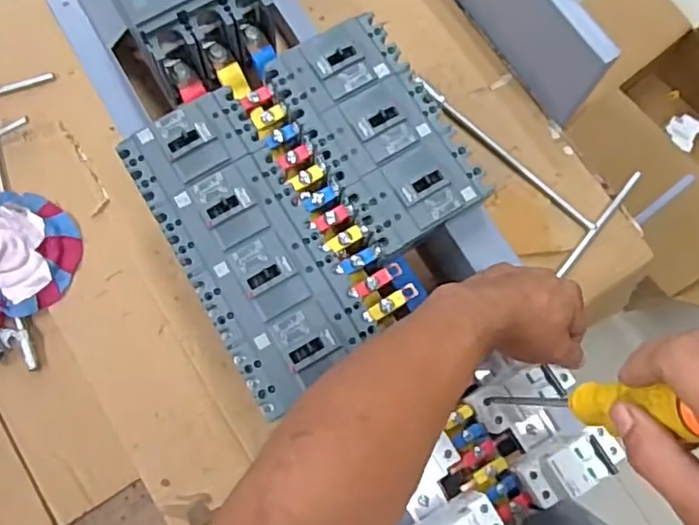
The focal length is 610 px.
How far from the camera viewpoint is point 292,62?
599mm

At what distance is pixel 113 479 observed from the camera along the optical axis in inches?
25.28

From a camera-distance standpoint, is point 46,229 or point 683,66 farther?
point 683,66

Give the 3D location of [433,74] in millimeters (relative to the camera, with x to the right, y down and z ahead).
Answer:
(106, -241, 795)

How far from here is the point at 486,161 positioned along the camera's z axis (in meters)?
0.75

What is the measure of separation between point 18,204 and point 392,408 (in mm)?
568

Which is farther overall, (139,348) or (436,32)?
(436,32)

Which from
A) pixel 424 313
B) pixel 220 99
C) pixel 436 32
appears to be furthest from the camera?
pixel 436 32

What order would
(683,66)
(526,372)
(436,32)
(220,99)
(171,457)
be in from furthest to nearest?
(683,66) → (436,32) → (171,457) → (220,99) → (526,372)

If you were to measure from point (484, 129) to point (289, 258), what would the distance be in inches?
14.43

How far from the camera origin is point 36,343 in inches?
26.48

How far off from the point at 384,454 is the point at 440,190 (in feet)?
0.99

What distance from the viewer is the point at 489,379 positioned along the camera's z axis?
1.946ft

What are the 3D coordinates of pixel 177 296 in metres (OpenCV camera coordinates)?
(-0.204, 0.040, 0.705)

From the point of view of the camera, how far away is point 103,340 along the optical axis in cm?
67.8

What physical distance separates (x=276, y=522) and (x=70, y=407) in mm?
476

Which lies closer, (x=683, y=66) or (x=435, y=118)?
(x=435, y=118)

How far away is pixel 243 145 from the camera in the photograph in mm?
573

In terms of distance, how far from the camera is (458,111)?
77.3 cm

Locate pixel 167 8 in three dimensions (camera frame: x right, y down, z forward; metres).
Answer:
(-0.188, -0.261, 0.613)

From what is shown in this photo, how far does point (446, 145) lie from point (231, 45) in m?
0.27

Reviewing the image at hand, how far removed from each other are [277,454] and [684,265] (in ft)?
3.72

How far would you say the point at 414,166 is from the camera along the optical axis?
0.58m
